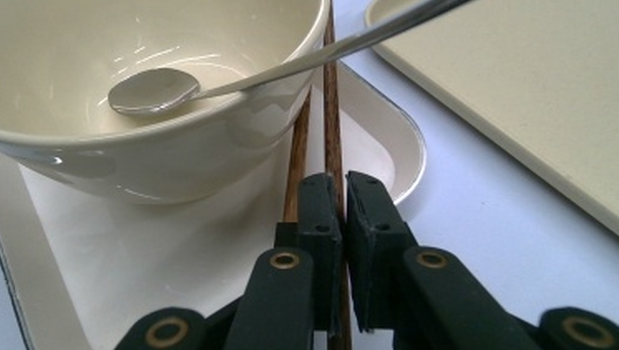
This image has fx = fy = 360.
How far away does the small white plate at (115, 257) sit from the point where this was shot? That's 13.2 cm.
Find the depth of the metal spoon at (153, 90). Somewhere near 15.5 cm.
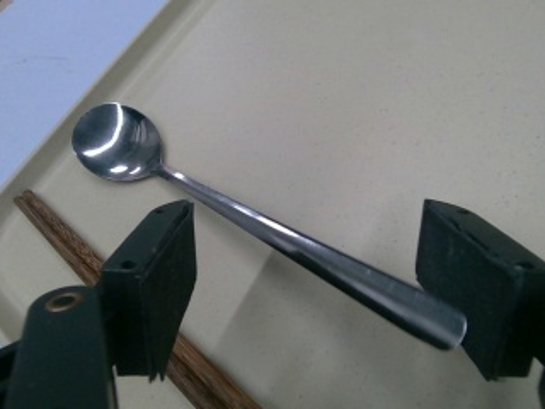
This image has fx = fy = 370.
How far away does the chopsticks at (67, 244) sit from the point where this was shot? That's 15.8 cm.
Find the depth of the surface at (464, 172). Somewhere near 12.3 cm.
